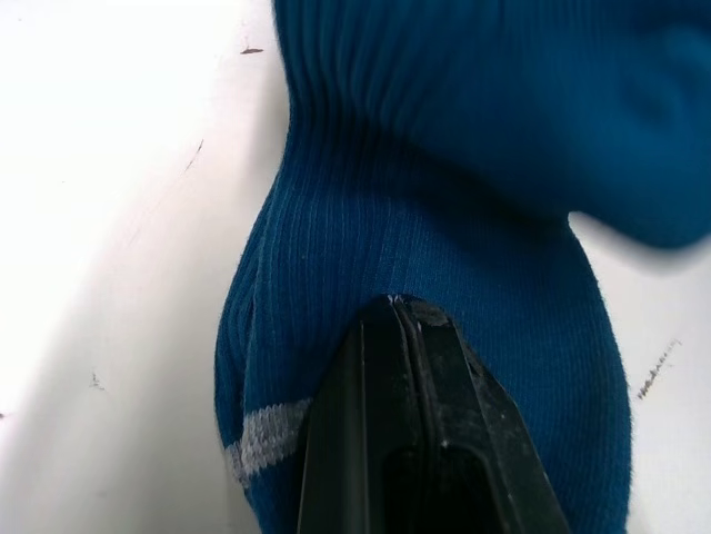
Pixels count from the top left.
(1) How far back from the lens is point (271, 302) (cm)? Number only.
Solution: 8.2
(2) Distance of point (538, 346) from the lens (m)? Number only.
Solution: 0.094
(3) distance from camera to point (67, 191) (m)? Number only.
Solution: 0.113
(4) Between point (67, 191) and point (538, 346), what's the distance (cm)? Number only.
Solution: 12.2
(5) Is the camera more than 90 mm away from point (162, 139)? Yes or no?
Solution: Yes.
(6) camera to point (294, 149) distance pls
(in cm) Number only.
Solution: 9.5
